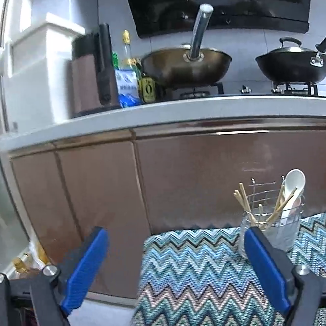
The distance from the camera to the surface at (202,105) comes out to 43.4 cm.
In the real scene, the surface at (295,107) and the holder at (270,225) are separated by 27.5 cm, point to point.
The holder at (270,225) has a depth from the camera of 34.5 cm.
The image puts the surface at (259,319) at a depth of 23.5 cm.
